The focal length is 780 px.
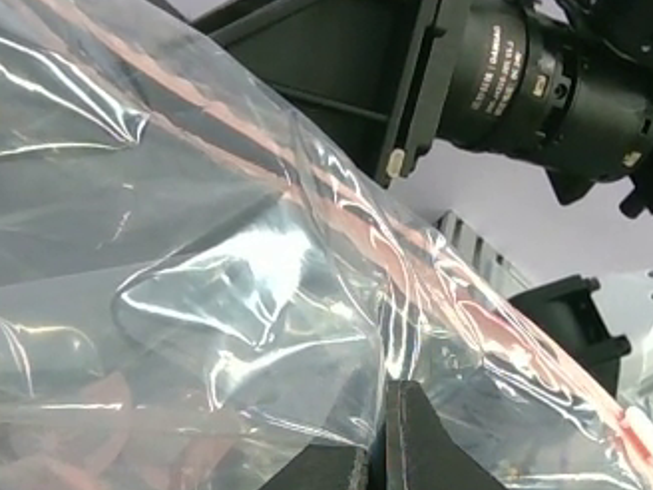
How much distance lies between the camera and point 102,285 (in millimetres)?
183

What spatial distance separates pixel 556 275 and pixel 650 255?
98 millimetres

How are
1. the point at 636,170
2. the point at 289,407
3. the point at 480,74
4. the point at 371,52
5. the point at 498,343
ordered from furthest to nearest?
the point at 636,170 → the point at 480,74 → the point at 371,52 → the point at 498,343 → the point at 289,407

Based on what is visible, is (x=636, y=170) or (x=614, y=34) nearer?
(x=614, y=34)

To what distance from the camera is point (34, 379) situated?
0.552 feet

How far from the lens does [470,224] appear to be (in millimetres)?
815

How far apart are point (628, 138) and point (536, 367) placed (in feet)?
0.48

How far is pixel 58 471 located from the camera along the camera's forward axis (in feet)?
0.55

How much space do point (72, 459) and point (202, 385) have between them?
30mm

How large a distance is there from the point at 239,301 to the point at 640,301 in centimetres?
35.1

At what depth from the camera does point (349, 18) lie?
0.23m

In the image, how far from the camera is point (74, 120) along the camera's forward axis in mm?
199

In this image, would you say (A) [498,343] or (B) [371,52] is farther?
(B) [371,52]

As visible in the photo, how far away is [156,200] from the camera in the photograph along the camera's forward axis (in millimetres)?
196

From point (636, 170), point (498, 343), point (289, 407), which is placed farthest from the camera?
point (636, 170)

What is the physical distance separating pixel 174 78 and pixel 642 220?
0.66 m

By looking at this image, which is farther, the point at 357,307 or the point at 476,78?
the point at 476,78

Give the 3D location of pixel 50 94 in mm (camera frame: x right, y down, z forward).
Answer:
(-66, -36, 198)

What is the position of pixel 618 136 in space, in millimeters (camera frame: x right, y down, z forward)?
(114, -43, 299)

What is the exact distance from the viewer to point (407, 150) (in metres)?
0.25

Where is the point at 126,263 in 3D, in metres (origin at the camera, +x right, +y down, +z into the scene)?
(-0.046, 0.005, 0.187)

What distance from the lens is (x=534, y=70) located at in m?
0.28

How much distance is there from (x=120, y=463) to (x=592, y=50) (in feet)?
0.73
